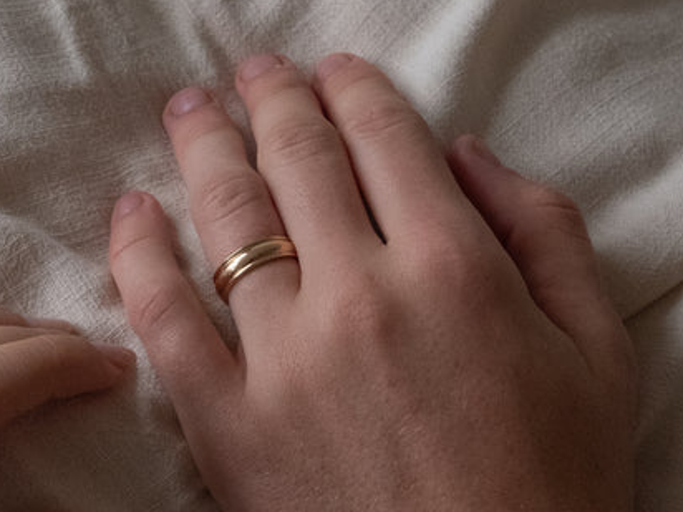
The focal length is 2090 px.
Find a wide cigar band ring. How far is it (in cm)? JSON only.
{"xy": [251, 260], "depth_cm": 52.7}
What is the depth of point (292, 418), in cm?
51.2
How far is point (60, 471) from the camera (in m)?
0.511
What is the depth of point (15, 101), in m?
0.545
